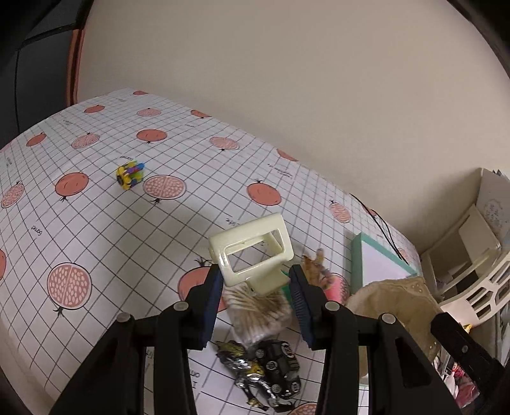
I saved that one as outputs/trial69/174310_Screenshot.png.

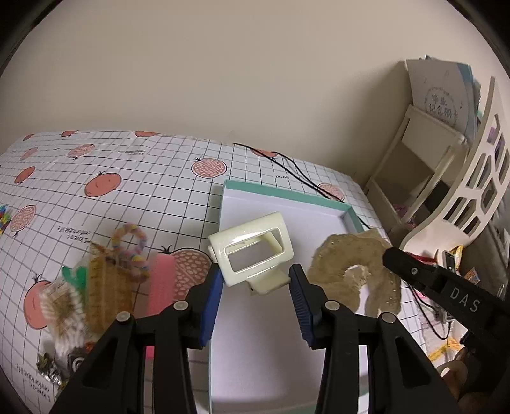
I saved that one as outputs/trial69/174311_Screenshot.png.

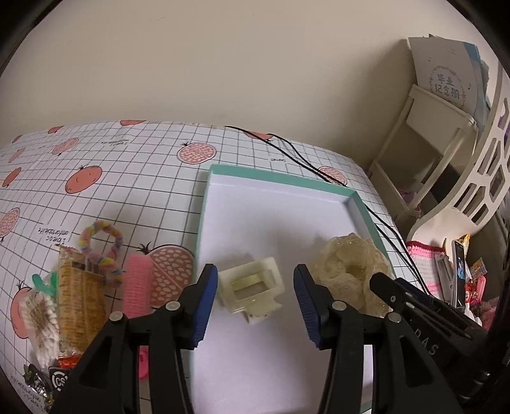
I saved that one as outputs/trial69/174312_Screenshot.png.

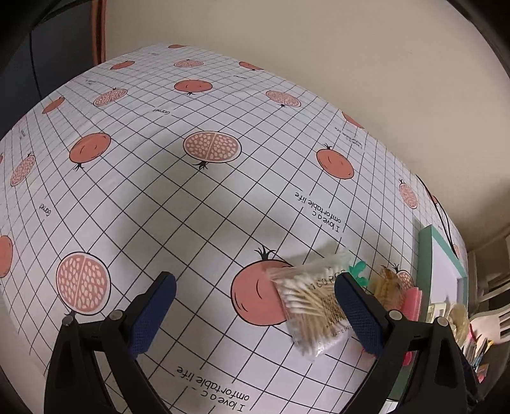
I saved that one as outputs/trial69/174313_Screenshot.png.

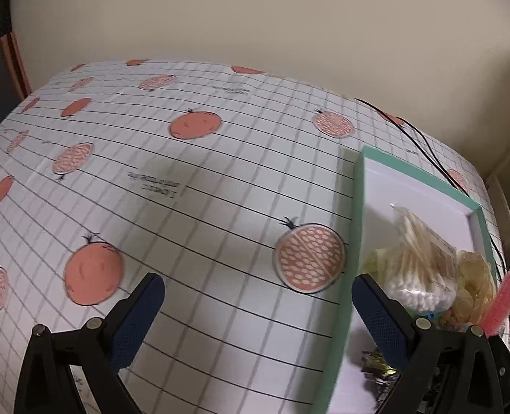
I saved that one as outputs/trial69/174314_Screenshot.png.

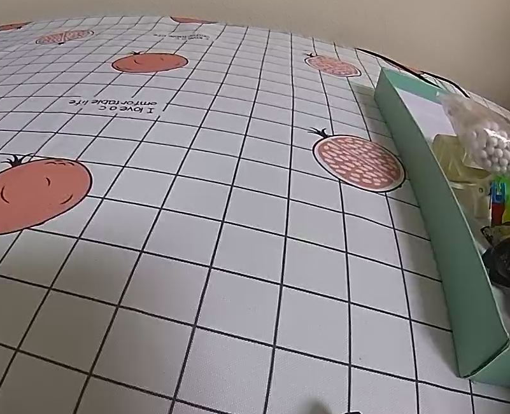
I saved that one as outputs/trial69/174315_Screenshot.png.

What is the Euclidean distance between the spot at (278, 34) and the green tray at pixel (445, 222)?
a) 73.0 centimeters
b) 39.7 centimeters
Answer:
b)
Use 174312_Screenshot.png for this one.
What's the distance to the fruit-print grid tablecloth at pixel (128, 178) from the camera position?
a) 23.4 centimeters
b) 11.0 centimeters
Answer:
a)
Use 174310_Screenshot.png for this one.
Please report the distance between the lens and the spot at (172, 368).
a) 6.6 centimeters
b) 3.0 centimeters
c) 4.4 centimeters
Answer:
c)
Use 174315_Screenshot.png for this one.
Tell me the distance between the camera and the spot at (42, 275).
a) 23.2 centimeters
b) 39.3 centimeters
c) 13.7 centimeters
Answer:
c)
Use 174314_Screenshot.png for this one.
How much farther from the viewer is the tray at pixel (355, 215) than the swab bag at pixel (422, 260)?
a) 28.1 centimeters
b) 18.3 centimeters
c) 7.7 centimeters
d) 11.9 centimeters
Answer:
c)
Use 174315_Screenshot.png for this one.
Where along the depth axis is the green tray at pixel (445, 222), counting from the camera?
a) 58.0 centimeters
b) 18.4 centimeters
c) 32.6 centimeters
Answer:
b)
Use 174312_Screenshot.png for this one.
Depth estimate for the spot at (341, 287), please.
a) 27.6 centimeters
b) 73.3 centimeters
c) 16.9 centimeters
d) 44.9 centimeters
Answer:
c)
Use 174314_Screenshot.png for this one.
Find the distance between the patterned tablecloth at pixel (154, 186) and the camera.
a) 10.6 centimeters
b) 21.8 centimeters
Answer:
b)
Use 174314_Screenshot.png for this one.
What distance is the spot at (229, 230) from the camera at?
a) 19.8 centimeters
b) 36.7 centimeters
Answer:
a)
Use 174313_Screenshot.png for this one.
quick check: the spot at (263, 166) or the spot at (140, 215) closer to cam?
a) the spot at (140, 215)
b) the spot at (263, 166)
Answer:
a)
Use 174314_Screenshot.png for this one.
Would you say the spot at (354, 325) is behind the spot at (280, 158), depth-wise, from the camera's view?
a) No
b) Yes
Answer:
a)
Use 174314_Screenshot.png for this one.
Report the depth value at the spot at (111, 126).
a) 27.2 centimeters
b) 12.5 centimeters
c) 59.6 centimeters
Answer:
a)
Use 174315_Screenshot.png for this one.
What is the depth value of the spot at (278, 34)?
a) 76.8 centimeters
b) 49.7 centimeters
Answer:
b)
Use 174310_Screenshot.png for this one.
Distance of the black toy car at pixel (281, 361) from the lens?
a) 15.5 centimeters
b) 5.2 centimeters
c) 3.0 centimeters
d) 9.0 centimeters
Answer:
a)
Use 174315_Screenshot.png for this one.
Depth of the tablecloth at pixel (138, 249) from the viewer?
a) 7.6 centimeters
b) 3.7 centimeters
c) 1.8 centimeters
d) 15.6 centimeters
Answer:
d)
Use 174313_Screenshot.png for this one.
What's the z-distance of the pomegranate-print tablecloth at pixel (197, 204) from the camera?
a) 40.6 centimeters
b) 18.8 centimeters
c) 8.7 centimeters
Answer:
b)
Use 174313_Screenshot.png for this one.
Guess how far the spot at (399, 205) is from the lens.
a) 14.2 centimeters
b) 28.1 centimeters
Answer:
b)
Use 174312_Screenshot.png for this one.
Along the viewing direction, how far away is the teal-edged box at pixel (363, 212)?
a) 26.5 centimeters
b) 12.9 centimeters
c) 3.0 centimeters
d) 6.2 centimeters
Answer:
a)
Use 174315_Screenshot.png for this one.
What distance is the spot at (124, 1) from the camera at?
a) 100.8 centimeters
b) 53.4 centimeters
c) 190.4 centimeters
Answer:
b)
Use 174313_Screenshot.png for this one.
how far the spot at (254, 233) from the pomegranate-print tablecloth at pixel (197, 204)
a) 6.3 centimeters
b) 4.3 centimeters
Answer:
a)
